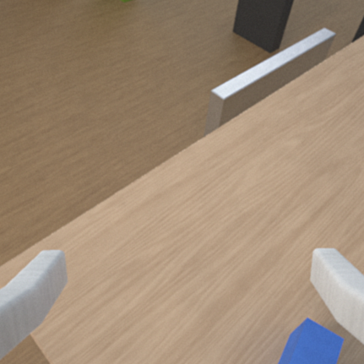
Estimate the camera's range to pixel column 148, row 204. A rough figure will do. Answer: From the viewpoint of this photo, pixel column 148, row 204 is 37 cm away.
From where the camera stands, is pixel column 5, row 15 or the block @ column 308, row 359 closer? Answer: Weighing pixel column 5, row 15 against the block @ column 308, row 359 for camera distance, the nearer is the block @ column 308, row 359.
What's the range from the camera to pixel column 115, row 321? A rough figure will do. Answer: Pixel column 115, row 321 is at a depth of 29 cm.
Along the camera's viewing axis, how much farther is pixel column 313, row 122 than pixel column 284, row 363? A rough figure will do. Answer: With pixel column 284, row 363 set to zero depth, pixel column 313, row 122 sits at 21 cm.
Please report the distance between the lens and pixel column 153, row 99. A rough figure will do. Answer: The distance from the camera to pixel column 153, row 99 comes out to 182 cm.
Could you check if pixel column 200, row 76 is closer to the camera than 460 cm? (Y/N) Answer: Y
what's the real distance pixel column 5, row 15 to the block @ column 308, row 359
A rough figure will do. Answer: The direct distance between pixel column 5, row 15 and the block @ column 308, row 359 works out to 256 cm.
